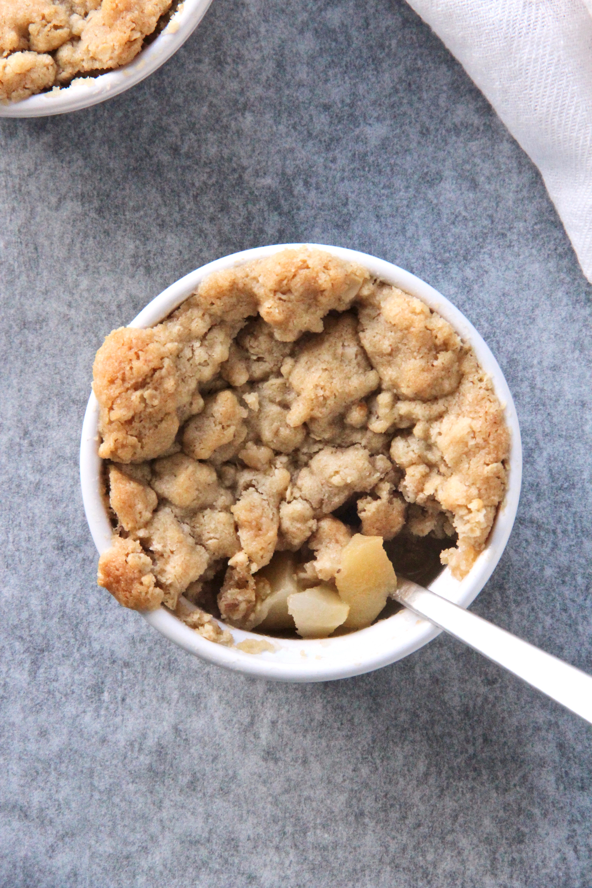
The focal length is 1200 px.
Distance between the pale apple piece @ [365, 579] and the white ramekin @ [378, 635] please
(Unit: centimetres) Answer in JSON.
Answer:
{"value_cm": 1.2}
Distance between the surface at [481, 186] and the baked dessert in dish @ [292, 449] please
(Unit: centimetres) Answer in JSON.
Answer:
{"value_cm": 9.0}
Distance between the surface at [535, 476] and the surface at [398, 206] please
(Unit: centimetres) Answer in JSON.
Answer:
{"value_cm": 7.6}
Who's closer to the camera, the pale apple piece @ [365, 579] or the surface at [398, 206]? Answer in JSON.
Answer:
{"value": "pale apple piece @ [365, 579]"}
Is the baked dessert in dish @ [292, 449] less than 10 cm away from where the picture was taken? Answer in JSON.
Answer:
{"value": false}
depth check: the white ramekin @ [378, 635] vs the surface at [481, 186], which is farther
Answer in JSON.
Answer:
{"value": "surface at [481, 186]"}
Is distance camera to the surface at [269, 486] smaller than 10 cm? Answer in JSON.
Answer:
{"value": false}
